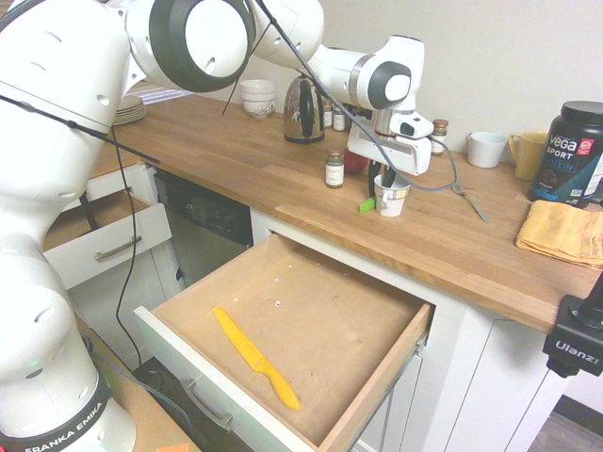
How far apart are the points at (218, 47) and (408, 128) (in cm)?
47.5
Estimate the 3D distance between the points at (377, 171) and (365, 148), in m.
0.062
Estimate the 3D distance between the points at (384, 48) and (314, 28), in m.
0.233
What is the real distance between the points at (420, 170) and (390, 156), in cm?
7.5
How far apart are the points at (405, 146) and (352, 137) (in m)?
0.139
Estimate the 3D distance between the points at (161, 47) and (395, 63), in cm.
43.8
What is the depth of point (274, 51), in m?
0.486
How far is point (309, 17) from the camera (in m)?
0.471
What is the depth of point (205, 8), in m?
0.331
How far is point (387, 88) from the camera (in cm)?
64.5
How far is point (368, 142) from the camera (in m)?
0.821
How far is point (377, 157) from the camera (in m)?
0.816
